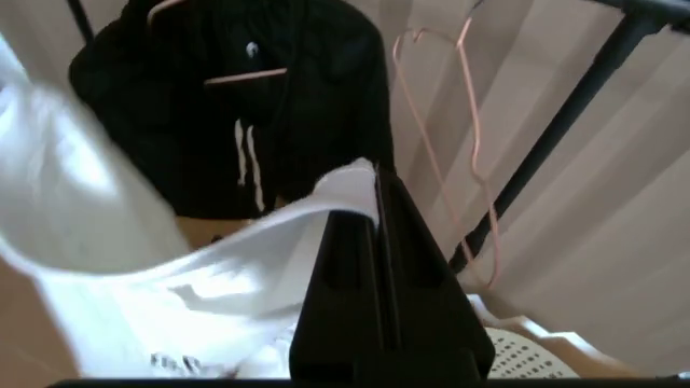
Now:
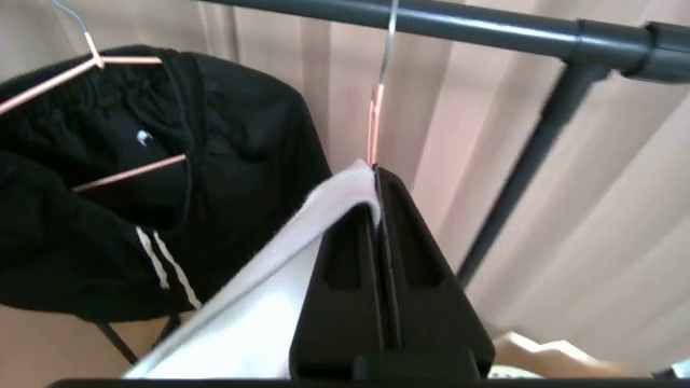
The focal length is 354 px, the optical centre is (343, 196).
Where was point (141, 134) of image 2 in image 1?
[250, 45]
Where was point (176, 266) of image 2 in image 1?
[255, 165]
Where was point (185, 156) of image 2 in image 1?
[286, 71]
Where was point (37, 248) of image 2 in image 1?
[163, 121]
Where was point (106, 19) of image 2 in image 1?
out of view
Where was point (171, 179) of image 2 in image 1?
[267, 88]
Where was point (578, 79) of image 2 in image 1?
[632, 30]
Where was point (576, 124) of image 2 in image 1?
[632, 108]
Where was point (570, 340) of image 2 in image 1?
[579, 331]
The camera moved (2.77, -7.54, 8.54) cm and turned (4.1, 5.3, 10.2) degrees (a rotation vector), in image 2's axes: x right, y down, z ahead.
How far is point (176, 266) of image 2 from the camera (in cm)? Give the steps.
Same point in image 1: (255, 165)
Lens distortion: small
Without the rotation = (255, 165) rotated by (-4.1, -5.3, -10.2) degrees = (218, 209)
Disparity in y = 209 − 266 = -57 px
Pixels from centre = 209 − 196 = 13 px
Depth = (focal length × move down − pixels from centre × move ahead) / disparity = (354 × (-7.54) − 13 × 8.54) / (-57) = (-2669.16 − 111.02) / (-57) = -2780.18 / (-57) = 48.8 cm
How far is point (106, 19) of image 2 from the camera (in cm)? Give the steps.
Same point in image 1: out of view, so can't triangulate
Depth ≈ 69.0 cm
